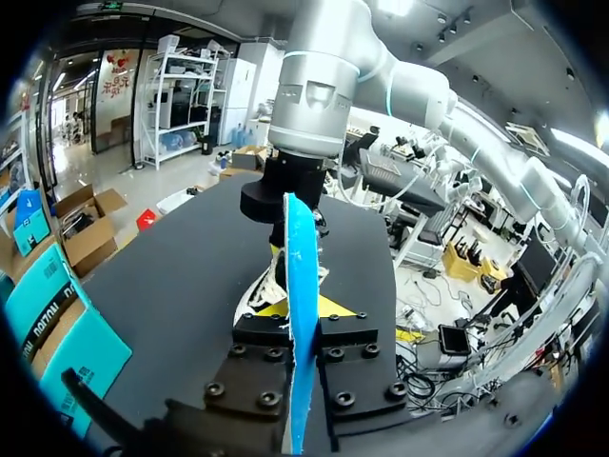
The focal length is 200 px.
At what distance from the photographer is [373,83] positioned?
21.1cm

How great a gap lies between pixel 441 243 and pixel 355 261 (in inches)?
66.02

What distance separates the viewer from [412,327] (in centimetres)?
119.0

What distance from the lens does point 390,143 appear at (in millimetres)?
4001

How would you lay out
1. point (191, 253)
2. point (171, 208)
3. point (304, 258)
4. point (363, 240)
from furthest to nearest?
point (171, 208) → point (363, 240) → point (191, 253) → point (304, 258)

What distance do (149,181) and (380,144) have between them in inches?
172.83

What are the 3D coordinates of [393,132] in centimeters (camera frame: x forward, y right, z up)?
(397.1, 198.8, 207.5)

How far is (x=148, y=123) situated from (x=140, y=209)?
1621 mm

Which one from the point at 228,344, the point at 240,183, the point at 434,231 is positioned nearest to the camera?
the point at 228,344

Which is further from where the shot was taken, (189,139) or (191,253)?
(189,139)

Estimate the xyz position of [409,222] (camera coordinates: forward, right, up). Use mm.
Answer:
(2083, 1173, 13)

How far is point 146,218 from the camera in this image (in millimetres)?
1194

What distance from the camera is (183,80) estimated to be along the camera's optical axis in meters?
2.28

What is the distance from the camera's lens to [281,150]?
0.24m

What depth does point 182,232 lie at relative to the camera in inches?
18.55

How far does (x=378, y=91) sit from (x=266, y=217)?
22.5cm

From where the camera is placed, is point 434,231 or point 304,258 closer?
point 304,258

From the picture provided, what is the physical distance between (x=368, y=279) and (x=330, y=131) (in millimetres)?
397

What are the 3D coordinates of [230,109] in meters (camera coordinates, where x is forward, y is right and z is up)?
(3.415, -1.538, 2.305)

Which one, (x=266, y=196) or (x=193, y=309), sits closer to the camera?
(x=266, y=196)

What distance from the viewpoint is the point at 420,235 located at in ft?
5.51

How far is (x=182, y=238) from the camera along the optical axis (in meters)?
0.45

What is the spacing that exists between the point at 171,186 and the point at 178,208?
2.02 m
